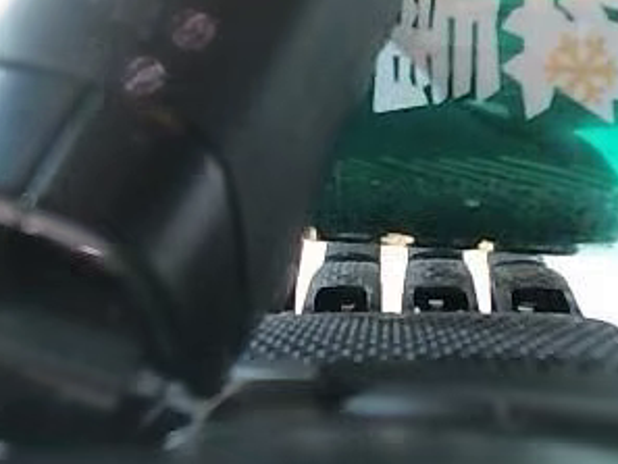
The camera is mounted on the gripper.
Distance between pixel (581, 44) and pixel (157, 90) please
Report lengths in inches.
2.6 inches
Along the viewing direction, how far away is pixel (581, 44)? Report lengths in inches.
3.5 inches
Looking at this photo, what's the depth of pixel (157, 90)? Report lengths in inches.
2.0 inches
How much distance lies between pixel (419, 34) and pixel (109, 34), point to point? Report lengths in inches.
2.0 inches
